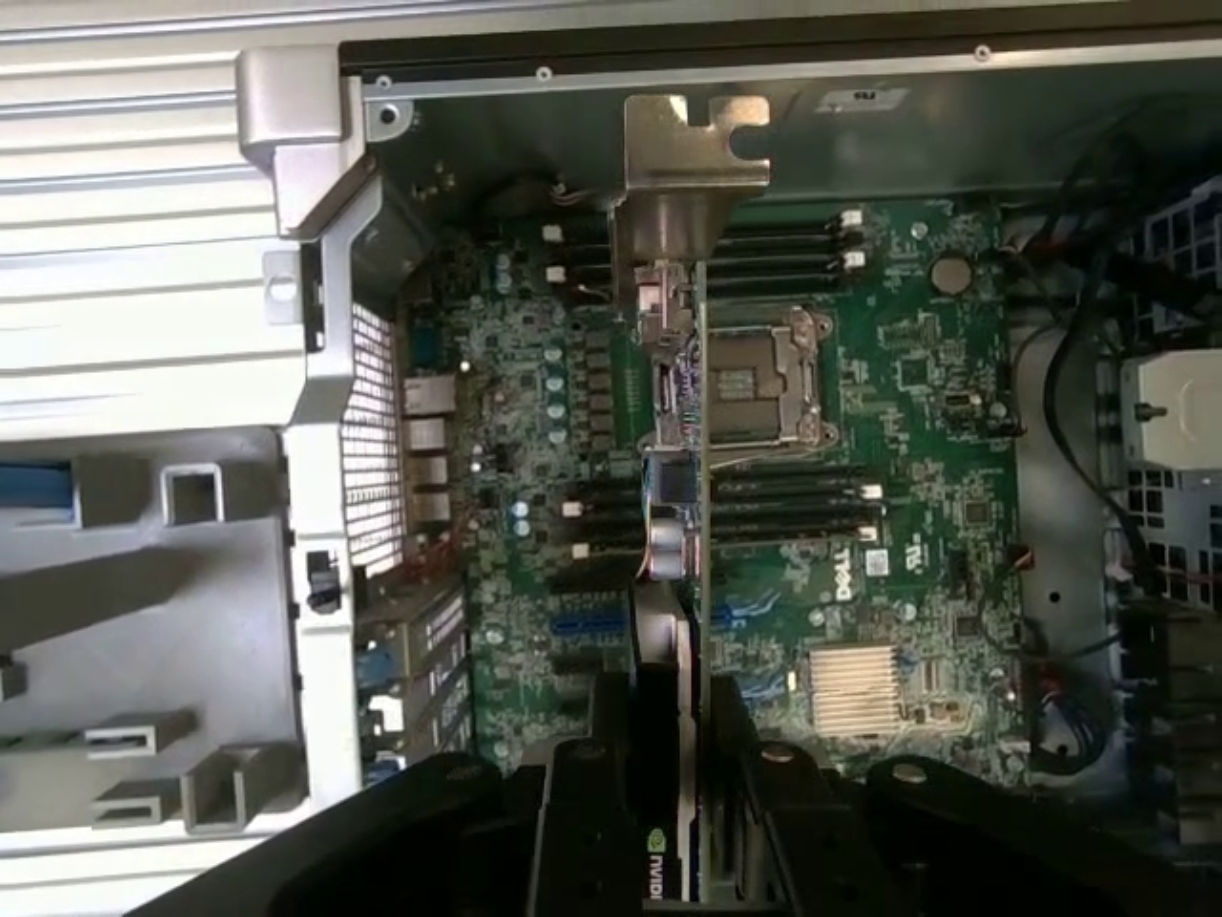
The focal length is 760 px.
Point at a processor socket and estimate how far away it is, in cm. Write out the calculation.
Pixel: (760, 402)
Edges: (768, 326), (771, 444)
Span in pixels = sqrt((771 - 768)^2 + (444 - 326)^2) = 118 px
Physical span ≈ 5.9 cm
Depth = focal length * physical span / span in pixels = 760 * 5.9 / 118 = 38.0 cm
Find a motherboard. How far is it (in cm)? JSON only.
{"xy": [863, 602], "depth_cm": 38.5}
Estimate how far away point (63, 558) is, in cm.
39.5
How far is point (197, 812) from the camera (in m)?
0.363
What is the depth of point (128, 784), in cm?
39.2
